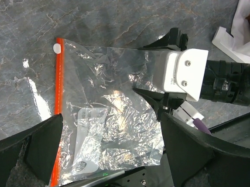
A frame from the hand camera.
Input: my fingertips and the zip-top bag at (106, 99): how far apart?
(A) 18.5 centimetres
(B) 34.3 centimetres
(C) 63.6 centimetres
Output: (A) 18.5 centimetres
